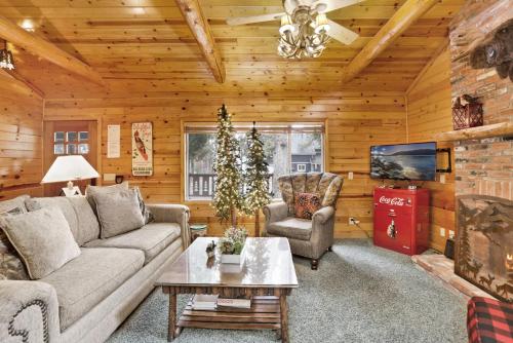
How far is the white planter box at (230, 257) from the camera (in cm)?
221.1
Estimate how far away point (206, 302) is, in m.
2.17
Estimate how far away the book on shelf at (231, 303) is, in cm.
211.7
